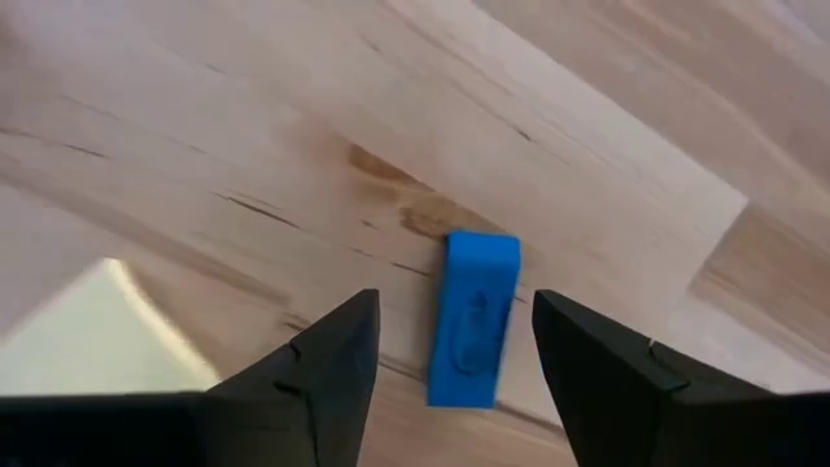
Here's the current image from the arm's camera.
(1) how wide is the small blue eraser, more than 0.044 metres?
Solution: No
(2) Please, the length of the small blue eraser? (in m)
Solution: Best guess, 0.051 metres.
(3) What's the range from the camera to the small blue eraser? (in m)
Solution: 0.115 metres.
